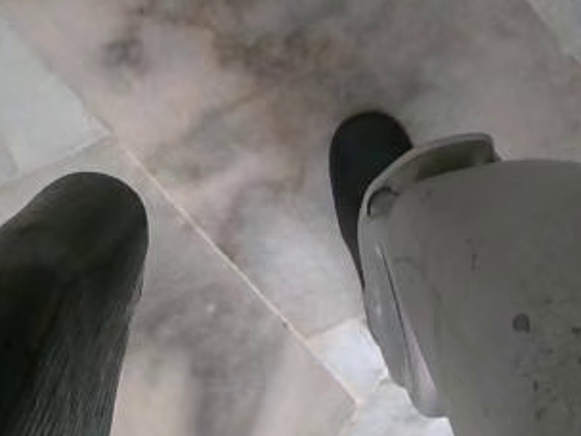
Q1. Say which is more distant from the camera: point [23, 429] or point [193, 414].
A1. My answer is point [193, 414].

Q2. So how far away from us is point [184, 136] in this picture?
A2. Around 61.0 centimeters.

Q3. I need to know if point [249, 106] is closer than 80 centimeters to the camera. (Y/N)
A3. Y.

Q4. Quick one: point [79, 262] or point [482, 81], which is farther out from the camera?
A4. Point [482, 81].

